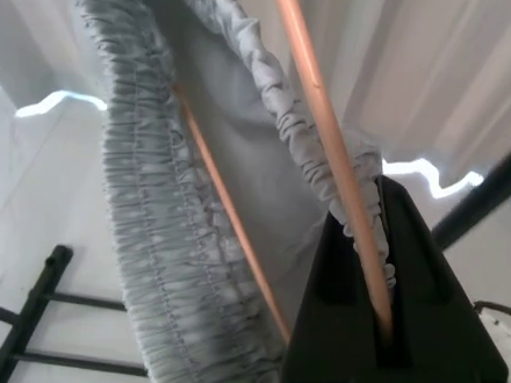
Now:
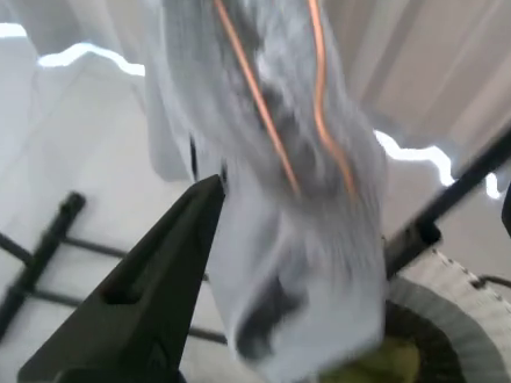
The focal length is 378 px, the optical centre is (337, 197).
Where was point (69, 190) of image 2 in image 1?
[55, 245]
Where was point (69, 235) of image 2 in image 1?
[57, 290]
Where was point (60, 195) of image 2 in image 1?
[47, 251]
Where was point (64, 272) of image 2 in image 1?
[54, 329]
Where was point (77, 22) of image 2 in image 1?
[51, 70]
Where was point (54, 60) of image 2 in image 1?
[31, 110]
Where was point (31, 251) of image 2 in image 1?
[20, 313]
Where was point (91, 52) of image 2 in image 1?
[68, 97]
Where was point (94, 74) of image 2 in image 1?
[73, 118]
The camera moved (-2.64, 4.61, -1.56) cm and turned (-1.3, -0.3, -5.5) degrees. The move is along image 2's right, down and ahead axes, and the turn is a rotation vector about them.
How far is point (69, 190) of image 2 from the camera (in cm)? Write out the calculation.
Same point in image 1: (55, 245)
Lens distortion: too large to triangulate
Depth by eye ≈ 103.7 cm
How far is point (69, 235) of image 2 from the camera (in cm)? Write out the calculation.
Same point in image 1: (57, 290)
Lens distortion: too large to triangulate
Depth by eye ≈ 98.6 cm
